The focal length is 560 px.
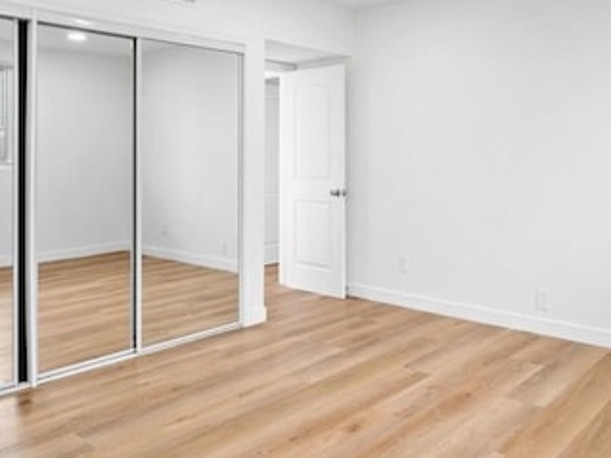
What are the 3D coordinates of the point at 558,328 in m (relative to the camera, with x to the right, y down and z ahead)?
(1.84, 0.73, 3.95)

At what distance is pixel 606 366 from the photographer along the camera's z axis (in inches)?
132

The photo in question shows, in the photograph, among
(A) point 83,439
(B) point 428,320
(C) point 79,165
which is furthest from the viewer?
(B) point 428,320

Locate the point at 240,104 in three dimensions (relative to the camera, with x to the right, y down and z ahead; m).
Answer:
(-0.48, -0.98, 4.47)

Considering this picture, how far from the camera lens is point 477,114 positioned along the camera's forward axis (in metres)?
4.31

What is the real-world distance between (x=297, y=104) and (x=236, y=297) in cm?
203

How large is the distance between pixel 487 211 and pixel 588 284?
0.97m

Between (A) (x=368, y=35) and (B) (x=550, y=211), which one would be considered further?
(A) (x=368, y=35)

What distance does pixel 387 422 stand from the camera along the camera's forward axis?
115 inches

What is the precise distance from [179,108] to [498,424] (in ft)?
9.61

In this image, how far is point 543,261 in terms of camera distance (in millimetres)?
4003

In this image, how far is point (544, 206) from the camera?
3.94 m

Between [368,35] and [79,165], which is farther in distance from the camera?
[368,35]

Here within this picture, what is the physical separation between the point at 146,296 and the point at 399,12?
3.06 m

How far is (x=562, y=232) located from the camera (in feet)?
12.7

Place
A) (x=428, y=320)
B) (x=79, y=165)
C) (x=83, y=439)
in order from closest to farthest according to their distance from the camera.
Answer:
(x=83, y=439), (x=79, y=165), (x=428, y=320)

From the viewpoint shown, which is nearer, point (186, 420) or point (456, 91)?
point (186, 420)

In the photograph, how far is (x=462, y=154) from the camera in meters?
4.45

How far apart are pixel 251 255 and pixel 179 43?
1.68 metres

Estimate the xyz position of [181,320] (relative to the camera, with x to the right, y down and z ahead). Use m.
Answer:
(-0.85, 0.63, 4.45)

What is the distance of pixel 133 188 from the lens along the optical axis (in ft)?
13.3

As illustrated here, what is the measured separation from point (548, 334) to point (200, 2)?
3514 mm

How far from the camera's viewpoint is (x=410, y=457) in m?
2.58
